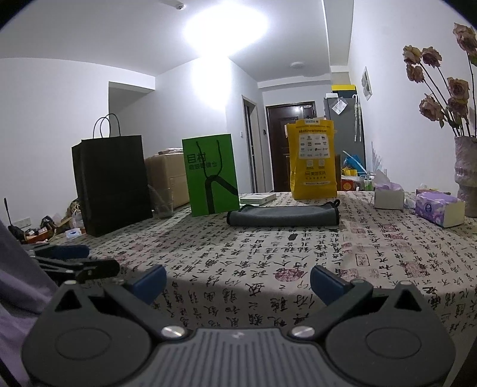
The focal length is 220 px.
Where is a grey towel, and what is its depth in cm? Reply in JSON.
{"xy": [327, 214], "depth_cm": 51.0}
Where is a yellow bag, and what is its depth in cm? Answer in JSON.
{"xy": [310, 137], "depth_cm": 75.1}
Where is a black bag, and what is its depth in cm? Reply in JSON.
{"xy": [110, 168], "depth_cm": 64.9}
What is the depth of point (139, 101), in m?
3.52
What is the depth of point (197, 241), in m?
0.51
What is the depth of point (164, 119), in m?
3.42
